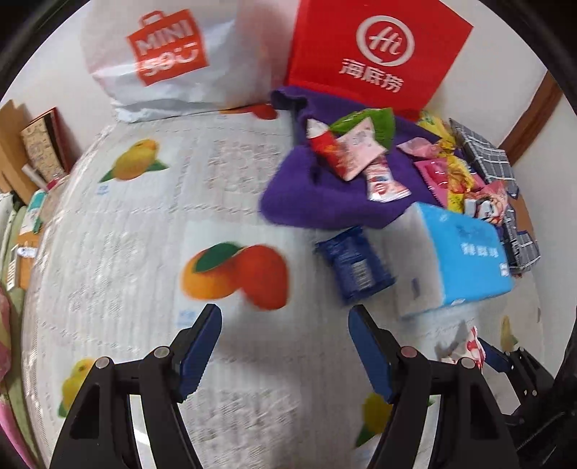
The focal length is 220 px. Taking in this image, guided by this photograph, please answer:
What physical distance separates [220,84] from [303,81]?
11.8cm

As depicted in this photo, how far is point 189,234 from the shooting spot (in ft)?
0.552

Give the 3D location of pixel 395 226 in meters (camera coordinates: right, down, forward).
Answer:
(0.101, -0.023, 0.186)

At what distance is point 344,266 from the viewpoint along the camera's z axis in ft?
0.537

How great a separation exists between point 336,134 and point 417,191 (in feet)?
0.427

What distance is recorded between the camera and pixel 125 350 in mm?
119

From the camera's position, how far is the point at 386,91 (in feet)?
0.799

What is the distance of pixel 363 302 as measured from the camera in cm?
17.0

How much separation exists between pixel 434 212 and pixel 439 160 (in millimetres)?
168

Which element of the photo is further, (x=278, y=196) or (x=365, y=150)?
(x=365, y=150)

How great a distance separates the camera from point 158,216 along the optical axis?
0.557 feet

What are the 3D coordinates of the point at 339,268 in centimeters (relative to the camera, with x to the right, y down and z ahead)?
(4.1, 1.4, 16.3)

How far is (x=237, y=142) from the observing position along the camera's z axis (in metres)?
0.226

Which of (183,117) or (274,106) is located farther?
(274,106)

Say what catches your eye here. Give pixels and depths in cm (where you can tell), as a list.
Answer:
- blue tissue box (458, 260): 13.5 cm
- dark blue snack pack (355, 267): 16.4 cm
- purple organizer tray (325, 195): 16.4 cm
- red bag (379, 51)
- checked cloth (487, 159)
- green bag (371, 123): 21.3 cm

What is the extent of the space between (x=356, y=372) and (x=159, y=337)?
146 millimetres

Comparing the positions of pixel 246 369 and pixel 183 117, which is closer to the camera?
pixel 246 369

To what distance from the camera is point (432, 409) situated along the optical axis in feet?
0.428
